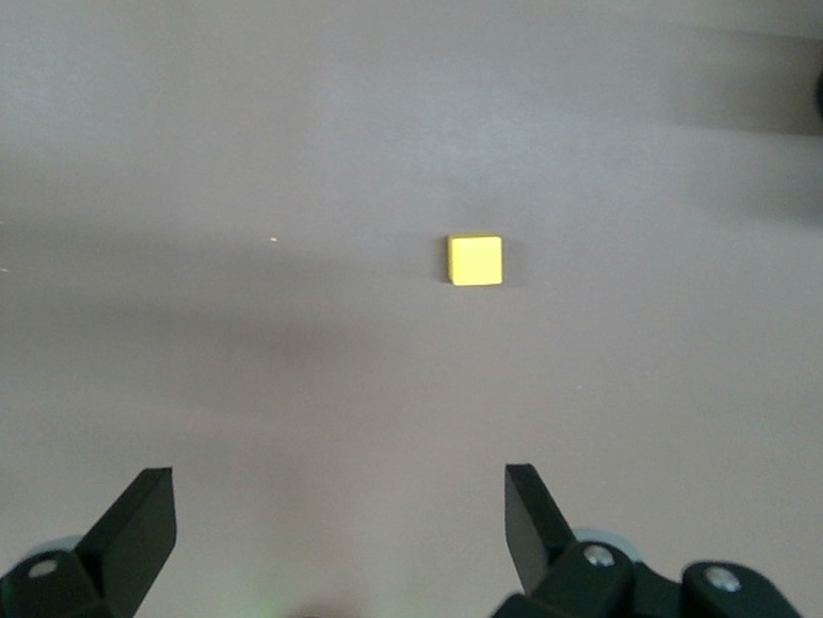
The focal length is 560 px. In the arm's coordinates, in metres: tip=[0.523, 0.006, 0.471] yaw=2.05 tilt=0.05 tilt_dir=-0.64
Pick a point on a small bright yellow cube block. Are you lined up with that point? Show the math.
Small bright yellow cube block: pixel (476, 255)
Where the gripper would land: (382, 266)
Error right in the image ~ 0.098 m
Error up in the image ~ 0.018 m
Image right, in the arm's axes = (cos(yaw), sin(yaw)) = (cos(2.05), sin(2.05)) = (-0.461, 0.887)
Image up, in the arm's axes = (-sin(yaw), cos(yaw)) = (-0.887, -0.461)
Move = error right * image right + error up * image up = 0.098 * (-0.461, 0.887) + 0.018 * (-0.887, -0.461) = (-0.061, 0.079) m
Target = tip + move = (0.523, 0.006) + (-0.061, 0.079) = (0.462, 0.085) m
Length of the move = sqrt((-0.061)**2 + 0.079**2) = 0.100 m
Lined up (within 0.02 m)? 0.100 >= 0.02, so no
